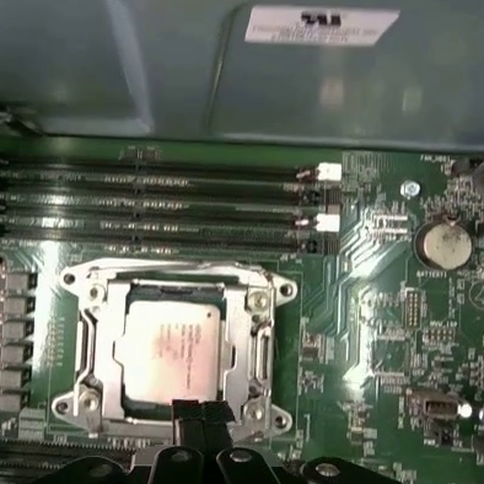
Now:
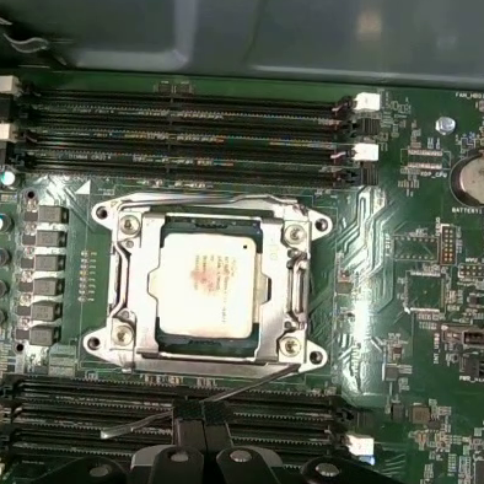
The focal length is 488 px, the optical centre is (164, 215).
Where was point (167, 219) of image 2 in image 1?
[133, 285]
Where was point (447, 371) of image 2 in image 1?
[412, 435]
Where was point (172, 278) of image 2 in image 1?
[137, 345]
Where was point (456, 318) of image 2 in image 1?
[420, 382]
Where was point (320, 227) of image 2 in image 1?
[285, 293]
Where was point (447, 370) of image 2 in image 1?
[412, 434]
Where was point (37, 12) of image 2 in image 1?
out of view
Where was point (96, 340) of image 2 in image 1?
[64, 405]
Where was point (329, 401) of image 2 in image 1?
[294, 466]
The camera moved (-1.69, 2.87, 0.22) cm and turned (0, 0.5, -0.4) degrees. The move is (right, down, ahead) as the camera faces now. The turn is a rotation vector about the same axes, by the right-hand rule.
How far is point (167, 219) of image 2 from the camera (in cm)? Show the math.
Match in image 1: (133, 285)
Lens distortion: small
Corrected for the turn = (133, 285) rotated by (0, -0.5, 0.4) degrees = (128, 285)
Disparity in y = 285 − 219 = 66 px
Pixels from centre = 285 − 215 = 70 px
Depth = (focal length × move down − pixels from centre × move ahead) / disparity = (488 × 2.87 − 70 × 0.22) / 66 = (1400.56 − 15.4) / 66 = 1385.16 / 66 = 21.0 cm
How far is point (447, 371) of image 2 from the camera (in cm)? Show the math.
Match in image 1: (412, 435)
Lens distortion: small
Corrected for the turn = (412, 435) rotated by (0, -0.5, 0.4) degrees = (405, 436)
Disparity in y = 436 − 371 = 65 px
Pixels from centre = 436 − 215 = 221 px
Depth = (focal length × move down − pixels from centre × move ahead) / disparity = (488 × 2.87 − 221 × 0.22) / 65 = (1400.56 − 48.62) / 65 = 1351.94 / 65 = 20.8 cm
